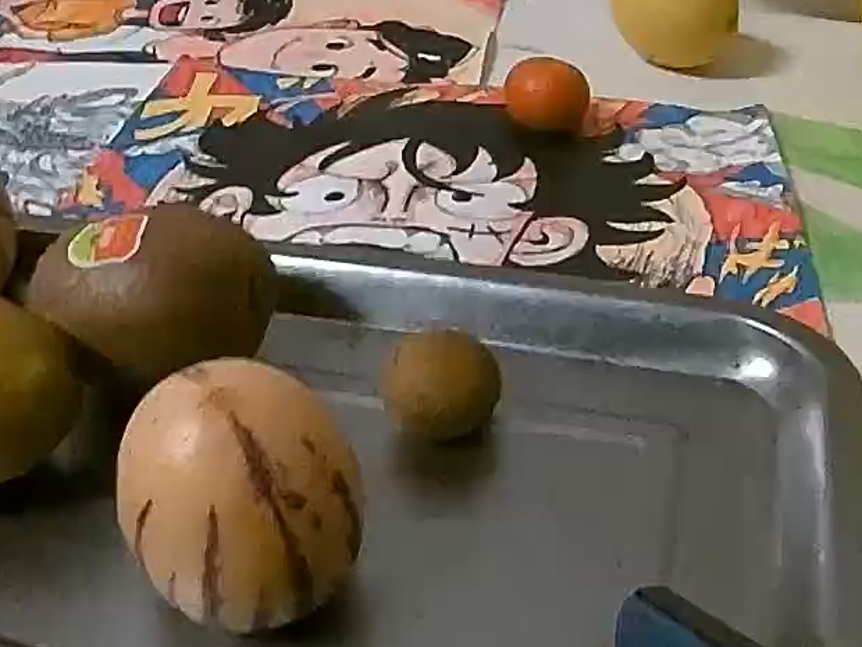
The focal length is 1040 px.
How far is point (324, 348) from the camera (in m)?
0.292
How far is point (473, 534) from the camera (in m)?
0.229
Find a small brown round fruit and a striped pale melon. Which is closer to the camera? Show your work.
Small brown round fruit: at (440, 383), depth ≈ 24.3 cm
Striped pale melon: at (238, 494), depth ≈ 18.6 cm
Depths: 18.6 < 24.3
Closer to the camera: striped pale melon
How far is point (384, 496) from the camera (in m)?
0.242
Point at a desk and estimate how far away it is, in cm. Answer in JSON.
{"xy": [798, 56], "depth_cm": 45.7}
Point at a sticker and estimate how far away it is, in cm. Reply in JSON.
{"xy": [107, 245], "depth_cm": 25.4}
